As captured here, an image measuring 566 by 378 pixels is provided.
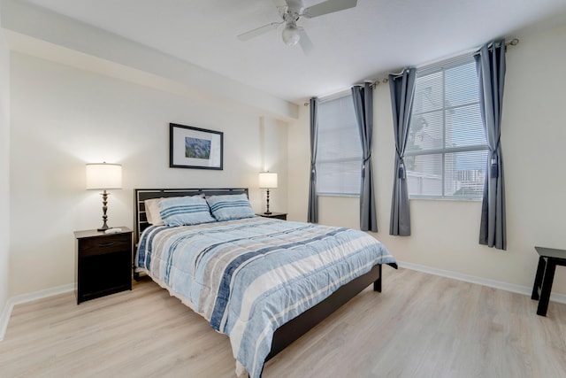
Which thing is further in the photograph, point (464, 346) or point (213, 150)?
point (213, 150)

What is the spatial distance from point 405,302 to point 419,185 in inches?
66.9

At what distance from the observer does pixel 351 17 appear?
2.44 metres

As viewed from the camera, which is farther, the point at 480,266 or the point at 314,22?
the point at 480,266

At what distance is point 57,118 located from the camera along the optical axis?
273cm

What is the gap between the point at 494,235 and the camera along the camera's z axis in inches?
114

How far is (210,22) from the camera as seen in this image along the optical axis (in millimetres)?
2543

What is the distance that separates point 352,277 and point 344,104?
3134 millimetres

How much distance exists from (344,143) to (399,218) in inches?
61.8

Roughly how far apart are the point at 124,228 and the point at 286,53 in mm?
2881

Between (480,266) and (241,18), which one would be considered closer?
(241,18)

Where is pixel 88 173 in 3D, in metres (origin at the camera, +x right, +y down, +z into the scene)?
(-2.06, -0.16, 2.69)

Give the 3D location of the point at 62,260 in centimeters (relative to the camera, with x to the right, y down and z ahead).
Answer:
(-243, 79, 278)

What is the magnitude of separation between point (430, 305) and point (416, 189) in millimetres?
1634

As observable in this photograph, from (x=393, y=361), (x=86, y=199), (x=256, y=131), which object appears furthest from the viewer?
(x=256, y=131)

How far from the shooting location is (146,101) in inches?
133

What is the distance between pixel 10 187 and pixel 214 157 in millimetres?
2306

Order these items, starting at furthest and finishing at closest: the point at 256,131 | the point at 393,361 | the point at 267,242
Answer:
the point at 256,131 > the point at 267,242 > the point at 393,361

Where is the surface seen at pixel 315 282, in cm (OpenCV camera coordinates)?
(24, 69, 187)

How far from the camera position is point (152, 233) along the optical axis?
9.25ft

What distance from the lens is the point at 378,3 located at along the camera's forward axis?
2.25 meters

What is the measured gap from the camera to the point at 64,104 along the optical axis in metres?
2.77

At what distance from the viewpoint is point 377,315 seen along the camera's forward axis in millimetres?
2320
